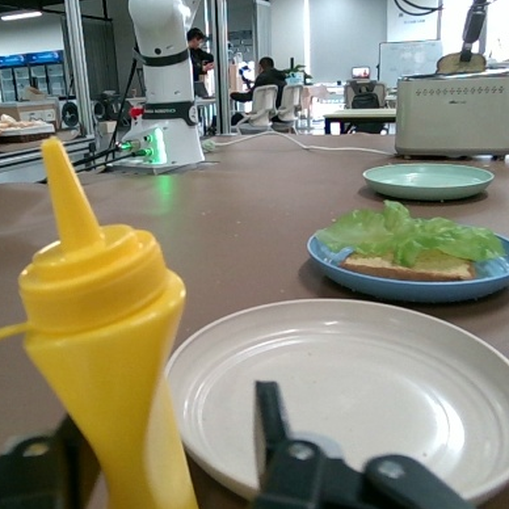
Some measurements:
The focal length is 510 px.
**Question:** Operator question: is the bread slice at (434, 266) on the right of the gripper? Return a boolean.
**Answer:** True

**Question:** What vertical jog, in the gripper frame, puts the fingertips in line with the lettuce leaf at (370, 232)? [centimetres] Number only. Count down as positive.
**Answer:** -1.0

**Question:** from the fingertips, is the blue plate at (496, 273) under 54 cm away
Return a boolean.
**Answer:** True

